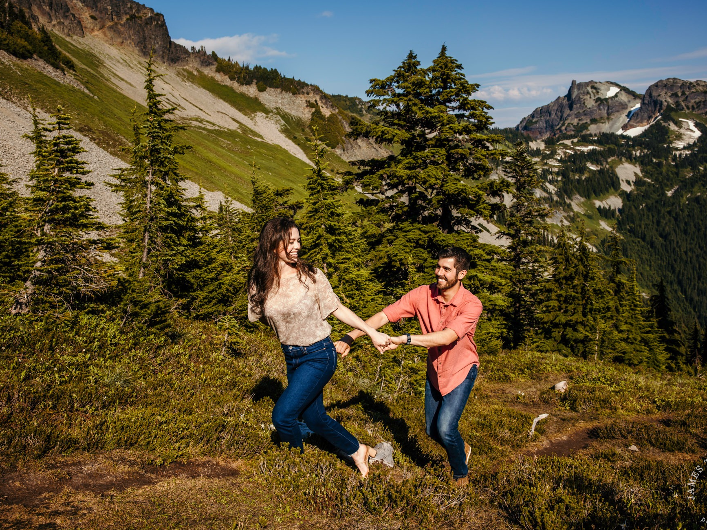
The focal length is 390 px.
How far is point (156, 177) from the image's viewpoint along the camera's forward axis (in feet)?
43.6

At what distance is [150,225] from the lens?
12890 millimetres

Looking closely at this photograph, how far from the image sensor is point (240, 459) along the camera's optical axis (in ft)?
15.1

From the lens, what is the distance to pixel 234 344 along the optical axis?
911 centimetres

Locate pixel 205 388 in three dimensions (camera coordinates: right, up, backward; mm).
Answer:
(-2284, -1909, -6163)

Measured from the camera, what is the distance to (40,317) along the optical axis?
7387mm

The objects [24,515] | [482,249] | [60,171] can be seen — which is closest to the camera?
[24,515]

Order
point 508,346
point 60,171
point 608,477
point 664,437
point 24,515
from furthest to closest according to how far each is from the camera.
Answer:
point 508,346, point 60,171, point 664,437, point 608,477, point 24,515

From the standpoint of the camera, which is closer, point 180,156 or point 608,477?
point 608,477

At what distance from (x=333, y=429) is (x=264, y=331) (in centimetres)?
894

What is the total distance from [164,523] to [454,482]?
295 cm

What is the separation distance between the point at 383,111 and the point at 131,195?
1116cm

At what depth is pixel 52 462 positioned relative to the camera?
382 centimetres

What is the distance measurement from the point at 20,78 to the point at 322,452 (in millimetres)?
70890

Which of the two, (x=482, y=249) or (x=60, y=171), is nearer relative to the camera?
(x=60, y=171)

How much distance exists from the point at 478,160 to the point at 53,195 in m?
15.3

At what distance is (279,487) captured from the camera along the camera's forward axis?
4.08m

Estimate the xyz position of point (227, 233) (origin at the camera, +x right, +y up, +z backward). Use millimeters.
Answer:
(-6795, 1716, -21617)

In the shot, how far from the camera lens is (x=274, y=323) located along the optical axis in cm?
408

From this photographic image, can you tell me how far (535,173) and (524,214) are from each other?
3.36 meters

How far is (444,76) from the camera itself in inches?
689

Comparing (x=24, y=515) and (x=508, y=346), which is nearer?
(x=24, y=515)

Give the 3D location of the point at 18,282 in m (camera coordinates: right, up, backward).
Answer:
(-7.34, -0.38, -8.85)
